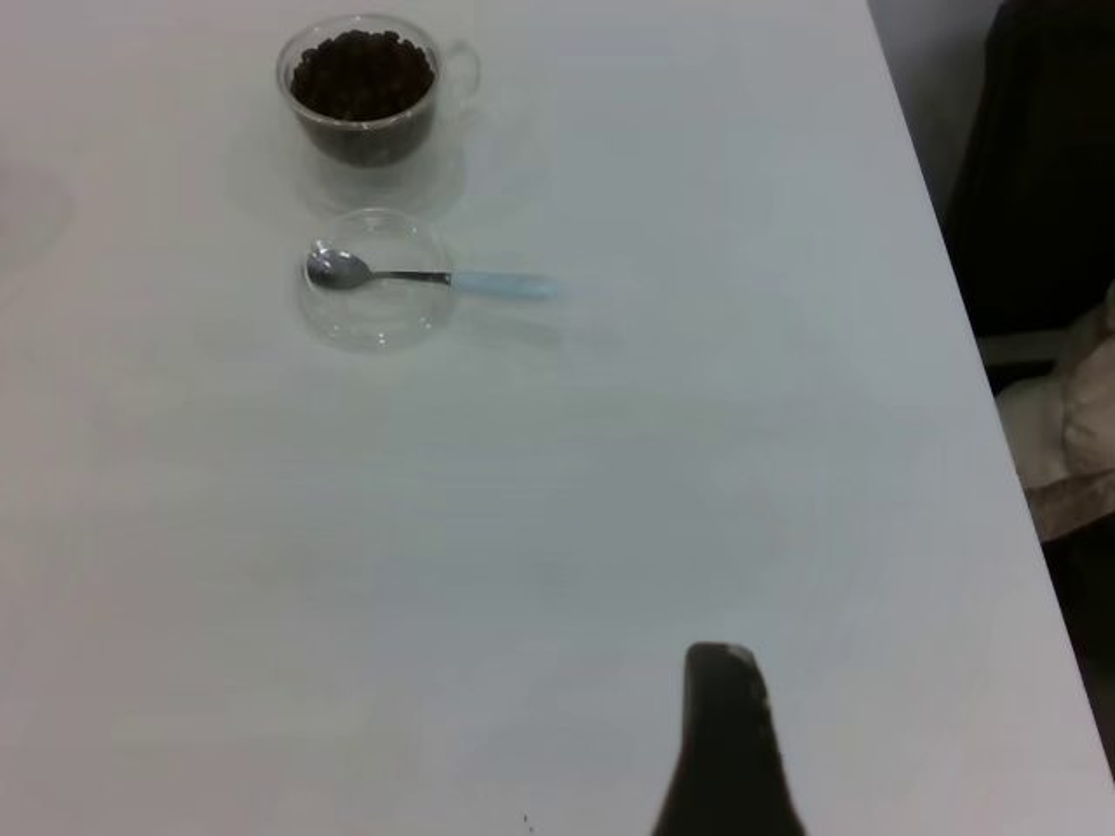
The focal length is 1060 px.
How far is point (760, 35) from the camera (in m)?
0.684
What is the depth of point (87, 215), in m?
0.591
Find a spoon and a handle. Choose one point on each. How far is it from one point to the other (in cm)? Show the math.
Spoon: pixel (342, 270), depth ≈ 57.5 cm
Handle: pixel (516, 286), depth ≈ 57.5 cm
Gap in the image plane ≈ 9.5 cm
Depth gap = 57.5 - 57.5 = 0.0 cm
Total distance = √(gap in the image plane² + depth gap²) = √(9.5² + 0.0²) = 9.5 cm
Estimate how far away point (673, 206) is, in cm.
60.8
